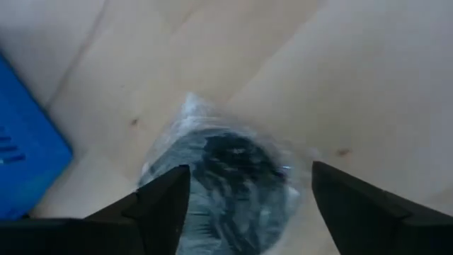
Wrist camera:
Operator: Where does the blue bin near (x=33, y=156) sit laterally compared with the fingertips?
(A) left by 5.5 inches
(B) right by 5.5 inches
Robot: (A)
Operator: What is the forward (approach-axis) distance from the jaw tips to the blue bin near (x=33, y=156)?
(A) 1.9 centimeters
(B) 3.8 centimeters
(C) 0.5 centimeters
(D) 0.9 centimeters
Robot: (B)
